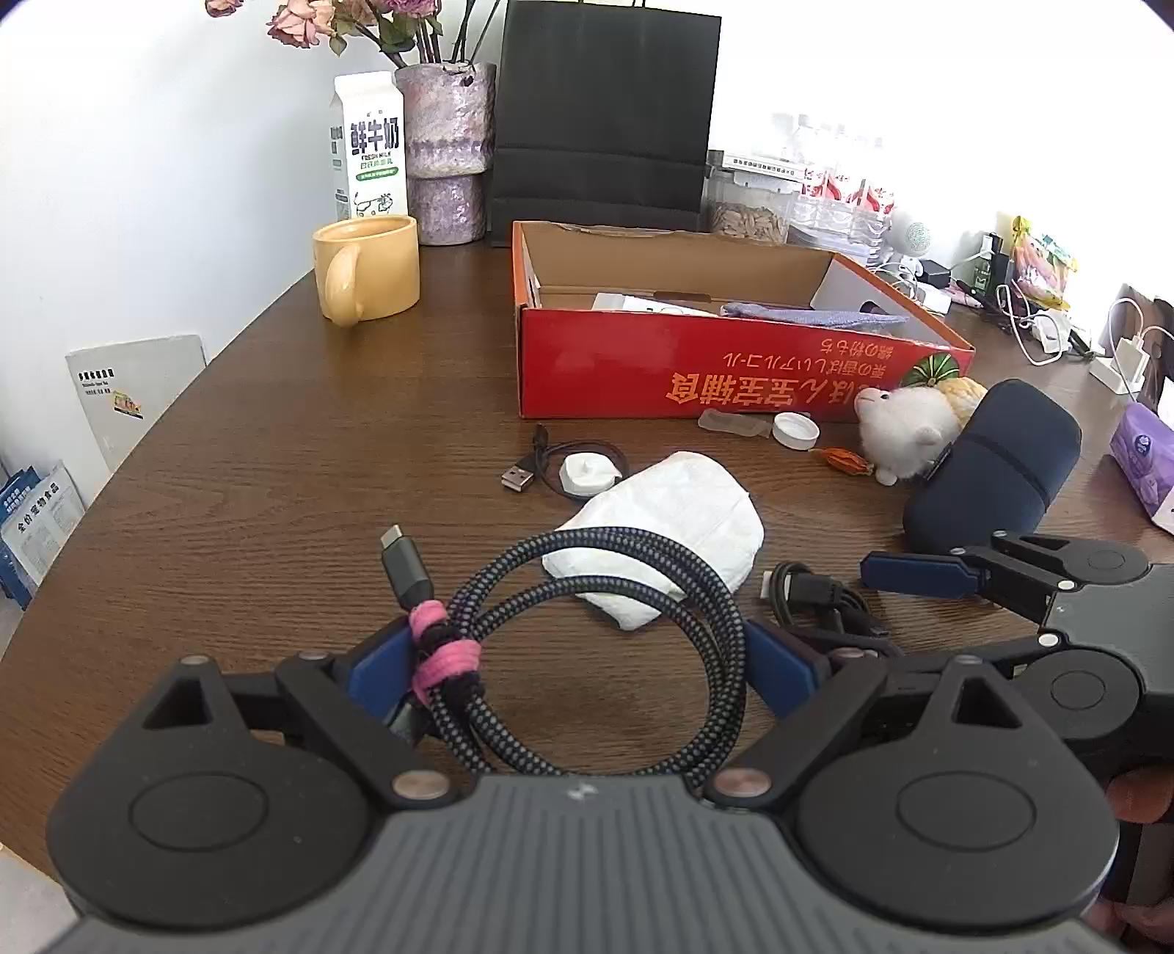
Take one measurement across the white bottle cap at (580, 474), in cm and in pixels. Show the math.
Actual span ≈ 3.0 cm
Endpoints: (559, 474), (619, 474)
Span in the image = 619 - 559 = 60 px
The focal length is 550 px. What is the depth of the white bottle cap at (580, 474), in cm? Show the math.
Distance = focal length * actual span / span in the image = 550 * 3.0 / 60 = 27.5 cm
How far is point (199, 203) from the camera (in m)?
0.630
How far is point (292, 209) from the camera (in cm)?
66.6
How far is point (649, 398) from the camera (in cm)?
32.1
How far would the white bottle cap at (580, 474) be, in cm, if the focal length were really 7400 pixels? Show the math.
Distance = focal length * actual span / span in the image = 7400 * 3.0 / 60 = 370.0 cm
